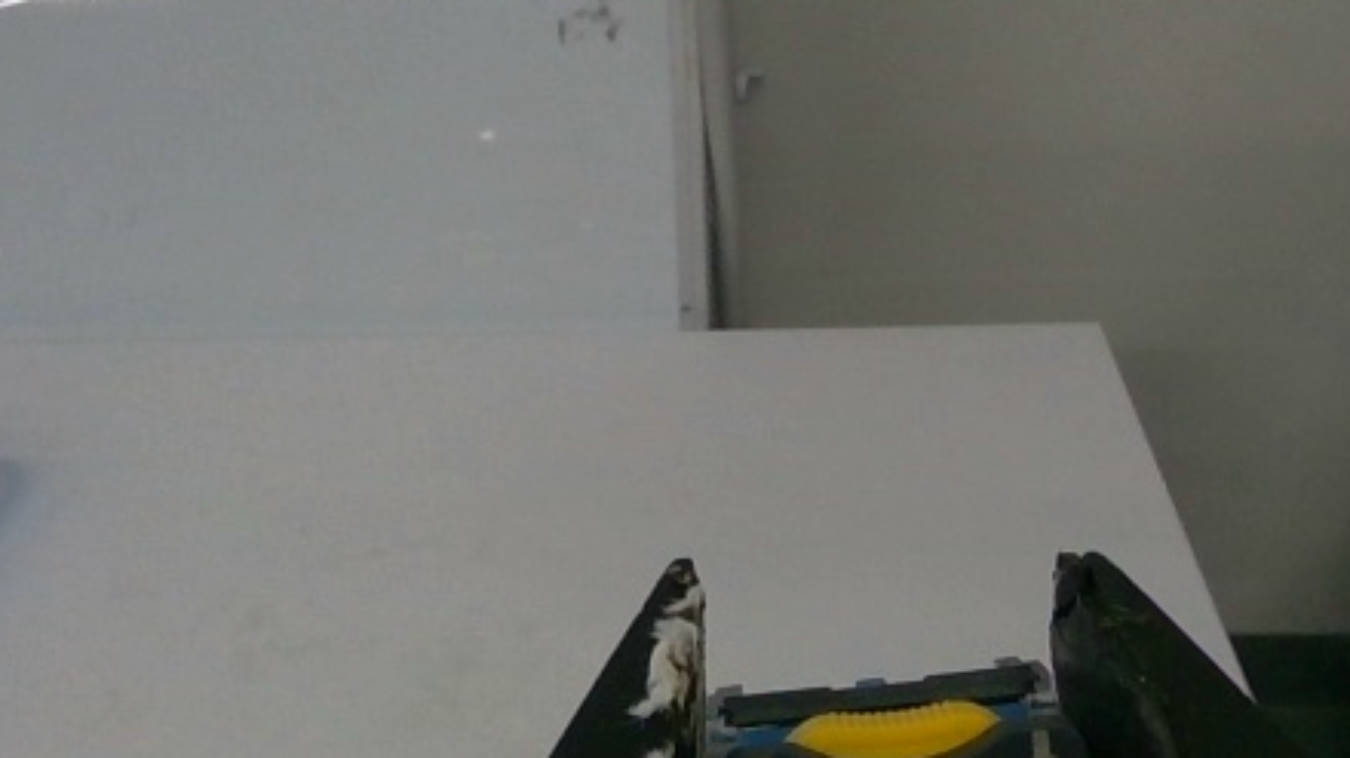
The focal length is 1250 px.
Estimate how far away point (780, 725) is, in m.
0.090
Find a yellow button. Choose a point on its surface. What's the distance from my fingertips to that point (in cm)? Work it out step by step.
Where the fingertips would meet: pixel (888, 608), depth ≈ 10.0 cm
Yellow button: pixel (906, 734), depth ≈ 8.8 cm
Forward = object depth - fingertip depth = 8.8 - 10.0 = -1.2 cm
Right of the fingertips ≈ 0.0 cm
Down from the fingertips ≈ 0.6 cm
Straight-line distance = √(forward² + right² + down²) = √((-1.2)² + 0.0² + 0.6²) = 1.3 cm
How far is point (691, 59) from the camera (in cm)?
75.9
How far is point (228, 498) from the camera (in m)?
0.658
